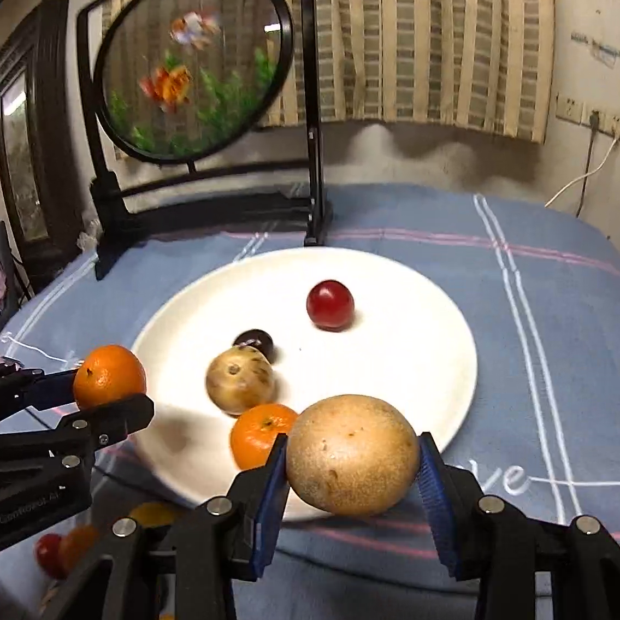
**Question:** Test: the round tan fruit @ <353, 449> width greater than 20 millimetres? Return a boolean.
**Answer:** true

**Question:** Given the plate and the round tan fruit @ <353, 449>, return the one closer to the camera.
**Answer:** round tan fruit

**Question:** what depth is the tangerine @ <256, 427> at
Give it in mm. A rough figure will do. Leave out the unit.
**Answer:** 165

